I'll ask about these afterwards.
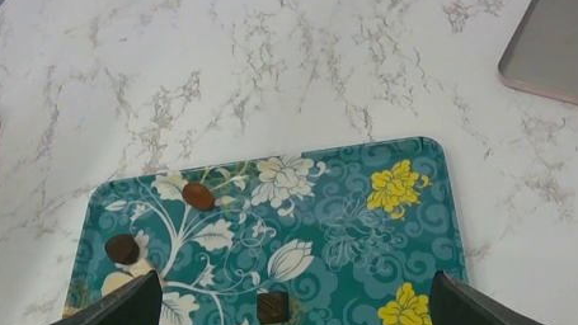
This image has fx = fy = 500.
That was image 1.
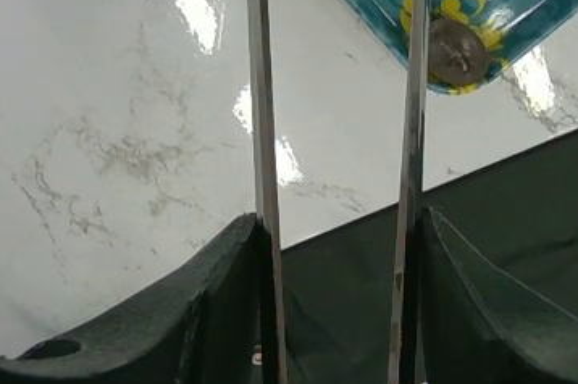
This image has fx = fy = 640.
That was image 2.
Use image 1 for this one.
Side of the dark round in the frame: left.
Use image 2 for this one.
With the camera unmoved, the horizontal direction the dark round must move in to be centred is left.
